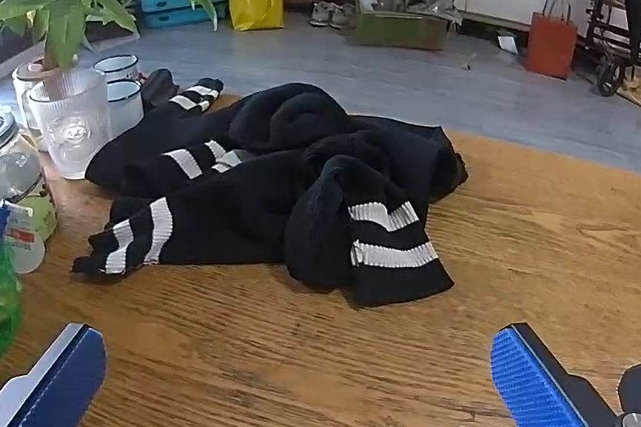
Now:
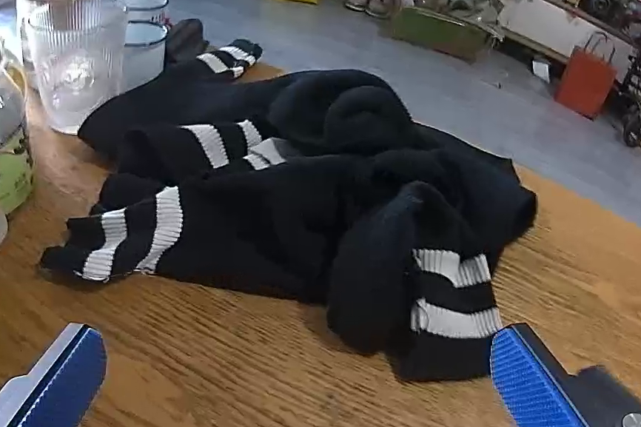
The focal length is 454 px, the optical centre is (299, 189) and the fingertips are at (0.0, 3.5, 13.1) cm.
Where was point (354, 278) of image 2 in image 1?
[301, 236]
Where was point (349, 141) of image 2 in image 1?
[292, 139]
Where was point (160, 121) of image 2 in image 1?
[147, 155]
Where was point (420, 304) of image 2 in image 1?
[356, 245]
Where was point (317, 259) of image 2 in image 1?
[278, 231]
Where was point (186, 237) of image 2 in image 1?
[177, 232]
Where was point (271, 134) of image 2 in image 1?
[233, 147]
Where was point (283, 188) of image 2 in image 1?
[243, 183]
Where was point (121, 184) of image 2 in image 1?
[125, 205]
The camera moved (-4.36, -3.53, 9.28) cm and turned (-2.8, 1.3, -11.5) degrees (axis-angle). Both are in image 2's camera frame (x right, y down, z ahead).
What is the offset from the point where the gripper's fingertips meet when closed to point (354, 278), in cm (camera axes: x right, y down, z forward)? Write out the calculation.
Same point in image 1: (301, 236)
Lens distortion: small
Without the rotation = (301, 236) rotated by (2.8, -1.3, 11.5) degrees = (284, 212)
Parallax in x = 284 - 354 = -70 px
Pixels from centre = 284 - 299 = -15 px
Depth = (focal length * move right - pixels from centre * move ahead) / parallax = (454 * (-4.36) - (-15) * 9.28) / (-70) = (-1979.44 - (-139.2)) / (-70) = -1840.24 / (-70) = 26.3 cm
Right of the camera = (x - centre x) * depth / focal length = (354 - 299) * 26.3 / 454 = 3.2 cm
Down from the camera = (y - centre y) * depth / focal length = (278 - 189) * 26.3 / 454 = 5.2 cm
From the fingertips = (right, down, depth) - fingertips = (3.2, 5.2, 26.3) - (0.0, 3.5, 13.1) = (3.2, 1.7, 13.2) cm
Between the fingers? no
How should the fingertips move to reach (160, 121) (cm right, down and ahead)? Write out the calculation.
Same point in image 1: (147, 155)
Lens distortion: too large to triangulate
Depth by eye ~ 33.9 cm
Right of the camera ~ -10.9 cm
Down from the camera ~ -5.3 cm
From the fingertips = (right, down, depth) - fingertips = (-10.9, -5.3, 33.9) - (0.0, 3.5, 13.1) = (-10.9, -8.8, 20.8) cm
Between the fingers? no
